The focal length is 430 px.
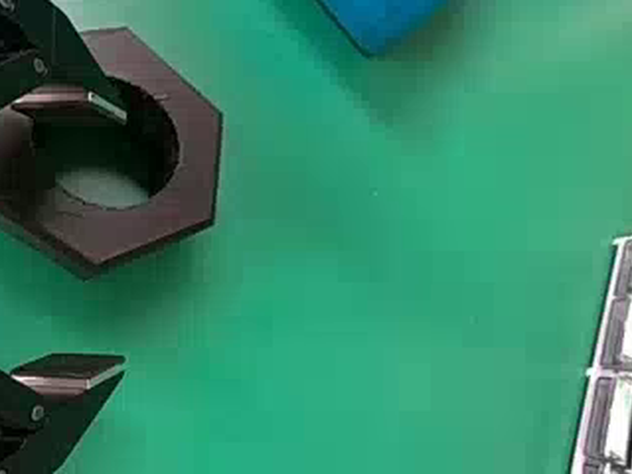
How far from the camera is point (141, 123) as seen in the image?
18.9cm

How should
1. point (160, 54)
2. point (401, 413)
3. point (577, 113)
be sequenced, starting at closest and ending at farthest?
point (160, 54)
point (401, 413)
point (577, 113)

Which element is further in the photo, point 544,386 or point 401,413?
point 544,386

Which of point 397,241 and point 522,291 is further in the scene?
point 522,291

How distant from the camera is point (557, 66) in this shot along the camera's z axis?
1.508 ft

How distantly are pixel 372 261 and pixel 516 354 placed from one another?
16.7cm

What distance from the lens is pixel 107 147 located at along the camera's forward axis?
0.199 meters

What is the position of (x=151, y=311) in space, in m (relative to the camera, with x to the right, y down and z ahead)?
(-0.078, 0.035, 0.199)

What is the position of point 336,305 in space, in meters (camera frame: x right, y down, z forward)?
(0.012, 0.041, 0.258)

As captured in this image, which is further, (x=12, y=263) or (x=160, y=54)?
(x=160, y=54)

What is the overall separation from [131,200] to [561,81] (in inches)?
18.25

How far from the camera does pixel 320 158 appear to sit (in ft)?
0.879

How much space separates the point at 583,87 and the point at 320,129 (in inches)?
15.15

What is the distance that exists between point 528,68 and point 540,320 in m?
0.248

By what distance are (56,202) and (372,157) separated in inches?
7.88

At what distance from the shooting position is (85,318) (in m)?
0.184

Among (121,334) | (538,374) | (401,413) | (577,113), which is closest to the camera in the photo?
(121,334)

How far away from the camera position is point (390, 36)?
0.281 m

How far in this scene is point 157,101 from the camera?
169 millimetres

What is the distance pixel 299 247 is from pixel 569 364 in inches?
11.93

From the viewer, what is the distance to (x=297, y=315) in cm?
24.2

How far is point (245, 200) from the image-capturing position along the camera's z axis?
235mm

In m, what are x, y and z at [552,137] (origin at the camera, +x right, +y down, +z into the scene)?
(0.239, -0.101, 0.431)
